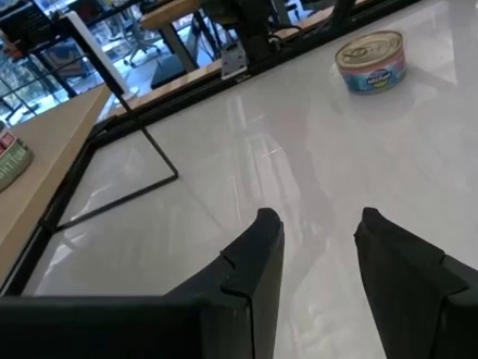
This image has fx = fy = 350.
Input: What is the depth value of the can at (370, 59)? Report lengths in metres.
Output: About 0.420 metres
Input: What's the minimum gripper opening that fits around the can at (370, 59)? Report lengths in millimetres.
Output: About 77 millimetres
